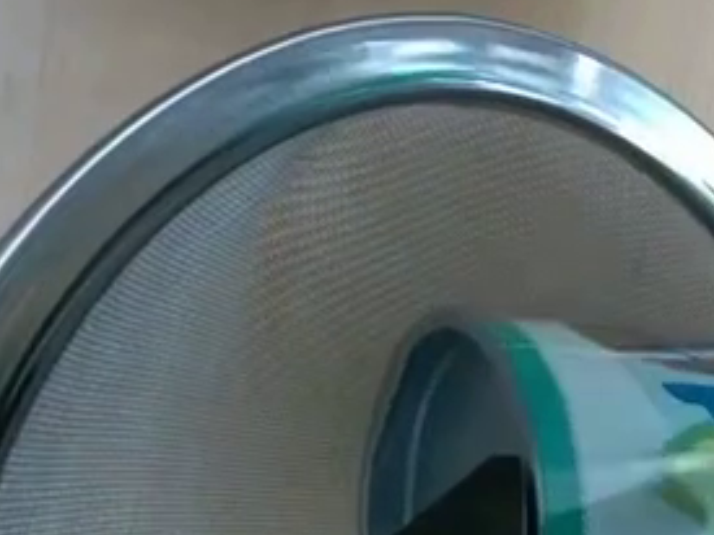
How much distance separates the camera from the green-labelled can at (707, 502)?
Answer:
101 mm
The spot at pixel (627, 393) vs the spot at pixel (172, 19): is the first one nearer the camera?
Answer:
yes
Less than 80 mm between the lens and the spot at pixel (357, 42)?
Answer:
no
